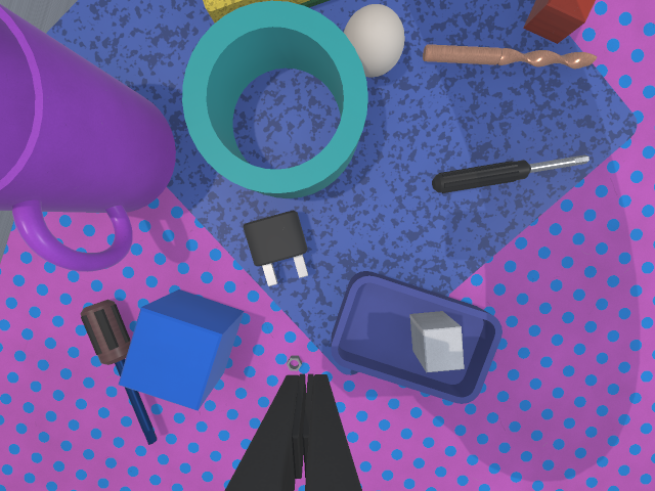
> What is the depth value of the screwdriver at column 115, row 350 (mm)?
Looks like 221 mm.
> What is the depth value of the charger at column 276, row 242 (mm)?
Looks like 206 mm.
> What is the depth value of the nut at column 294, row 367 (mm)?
Looks like 238 mm.
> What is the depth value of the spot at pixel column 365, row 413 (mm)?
Looks like 243 mm.
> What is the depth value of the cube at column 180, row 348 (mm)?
Looks like 188 mm.
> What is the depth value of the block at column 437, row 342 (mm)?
Looks like 198 mm.
